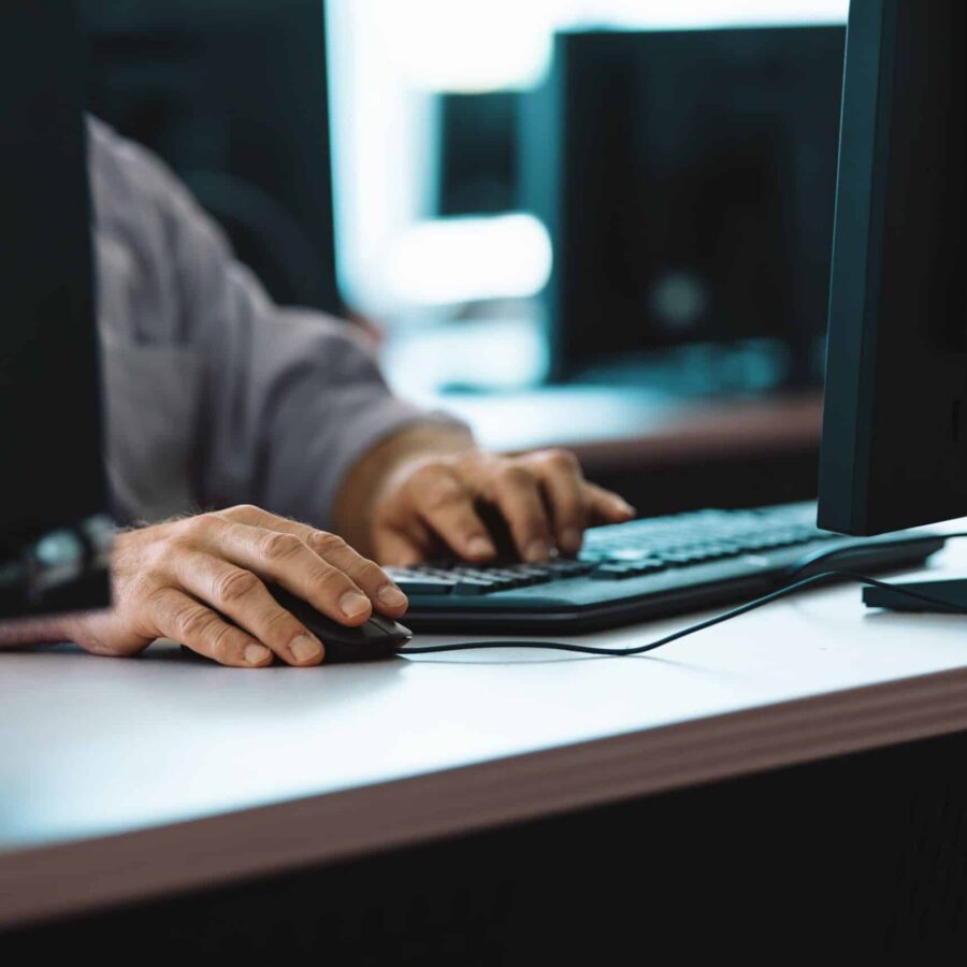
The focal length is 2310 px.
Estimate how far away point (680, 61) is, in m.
2.461
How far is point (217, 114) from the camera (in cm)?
234.9
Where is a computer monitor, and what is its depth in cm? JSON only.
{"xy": [689, 196], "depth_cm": 246.7}
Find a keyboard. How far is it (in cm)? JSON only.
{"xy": [644, 571], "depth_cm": 119.2}
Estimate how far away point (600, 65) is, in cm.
243.1
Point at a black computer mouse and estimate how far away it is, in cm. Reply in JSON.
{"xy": [343, 636], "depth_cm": 107.7}
